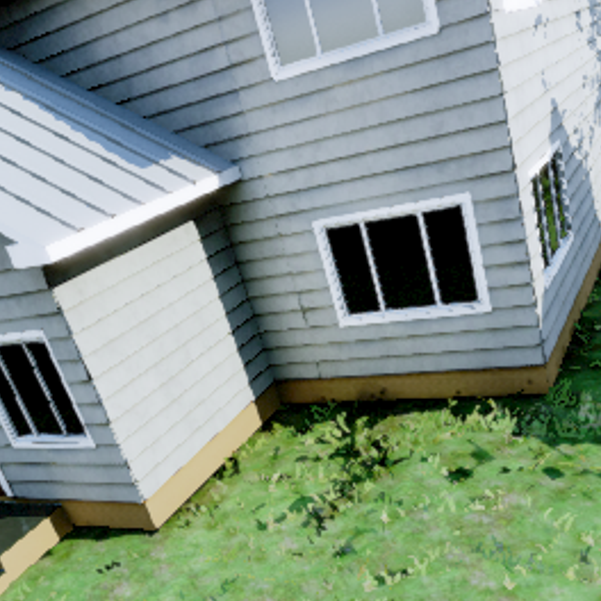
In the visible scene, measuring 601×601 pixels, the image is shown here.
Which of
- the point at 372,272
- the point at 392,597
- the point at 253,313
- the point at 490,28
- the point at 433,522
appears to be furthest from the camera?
the point at 253,313

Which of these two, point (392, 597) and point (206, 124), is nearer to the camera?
point (392, 597)

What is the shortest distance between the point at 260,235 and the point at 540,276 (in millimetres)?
3502

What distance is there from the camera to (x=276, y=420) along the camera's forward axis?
10.1 m

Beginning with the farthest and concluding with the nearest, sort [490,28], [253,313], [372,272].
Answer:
1. [253,313]
2. [372,272]
3. [490,28]

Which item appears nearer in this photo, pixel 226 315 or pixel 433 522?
pixel 433 522

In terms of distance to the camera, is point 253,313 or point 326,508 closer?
point 326,508

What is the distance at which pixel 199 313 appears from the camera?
29.9ft

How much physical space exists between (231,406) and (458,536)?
3.87 meters

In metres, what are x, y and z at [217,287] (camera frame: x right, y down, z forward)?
(-1.04, -0.10, 9.47)

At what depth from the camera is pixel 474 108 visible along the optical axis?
7.79 metres

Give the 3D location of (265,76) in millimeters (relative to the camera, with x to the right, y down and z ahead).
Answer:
(-374, -2461, 8745)

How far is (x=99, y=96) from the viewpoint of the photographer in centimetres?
988

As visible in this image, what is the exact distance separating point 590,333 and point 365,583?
555 cm

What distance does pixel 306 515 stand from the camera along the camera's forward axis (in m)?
7.52

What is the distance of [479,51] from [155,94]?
159 inches

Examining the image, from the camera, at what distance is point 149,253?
8482 millimetres

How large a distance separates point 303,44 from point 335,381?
13.6ft

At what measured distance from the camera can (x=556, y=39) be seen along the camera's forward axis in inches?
401

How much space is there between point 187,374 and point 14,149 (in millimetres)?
3015

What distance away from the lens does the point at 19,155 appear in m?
7.94

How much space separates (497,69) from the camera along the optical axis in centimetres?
757

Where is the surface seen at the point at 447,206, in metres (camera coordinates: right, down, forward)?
(1.66, -1.00, 8.30)
